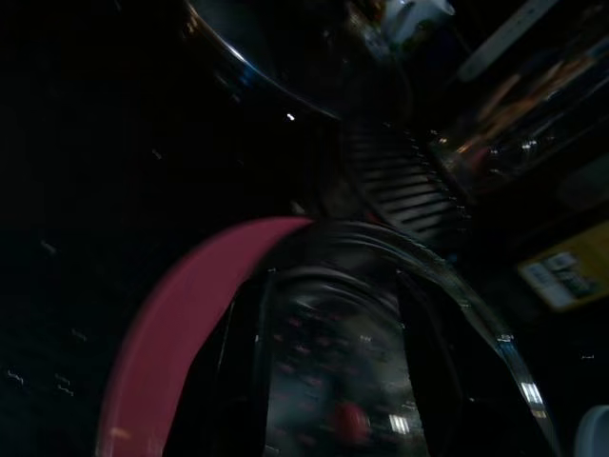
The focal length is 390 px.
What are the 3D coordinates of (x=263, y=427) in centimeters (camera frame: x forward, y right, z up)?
(6.8, -0.8, -3.7)

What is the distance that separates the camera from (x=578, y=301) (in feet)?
1.136

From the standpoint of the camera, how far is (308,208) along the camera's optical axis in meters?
0.260

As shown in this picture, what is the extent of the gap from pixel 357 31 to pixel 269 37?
152 millimetres

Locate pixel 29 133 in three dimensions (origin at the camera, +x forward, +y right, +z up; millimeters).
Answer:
(179, -130, 41)

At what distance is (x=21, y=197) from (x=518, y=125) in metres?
0.298

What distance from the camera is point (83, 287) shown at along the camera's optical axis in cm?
15.5

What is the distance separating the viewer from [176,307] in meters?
0.151

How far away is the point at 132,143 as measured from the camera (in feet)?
0.688

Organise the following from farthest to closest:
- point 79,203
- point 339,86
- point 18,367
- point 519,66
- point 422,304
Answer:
point 339,86
point 519,66
point 79,203
point 18,367
point 422,304

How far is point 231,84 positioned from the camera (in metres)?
0.281

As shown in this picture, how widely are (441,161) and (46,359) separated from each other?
0.282 m

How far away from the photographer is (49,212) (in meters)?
0.164

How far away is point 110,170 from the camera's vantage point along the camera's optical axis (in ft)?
0.634

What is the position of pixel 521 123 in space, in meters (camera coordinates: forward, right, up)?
(0.269, 0.152, 0.069)

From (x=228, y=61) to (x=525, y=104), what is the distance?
214 millimetres

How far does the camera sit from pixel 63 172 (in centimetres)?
17.8

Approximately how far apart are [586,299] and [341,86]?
29.5cm

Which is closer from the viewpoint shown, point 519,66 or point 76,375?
point 76,375

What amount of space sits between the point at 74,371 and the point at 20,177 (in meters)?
0.089

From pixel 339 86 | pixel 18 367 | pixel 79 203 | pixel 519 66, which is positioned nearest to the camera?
pixel 18 367

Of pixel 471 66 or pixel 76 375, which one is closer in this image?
pixel 76 375
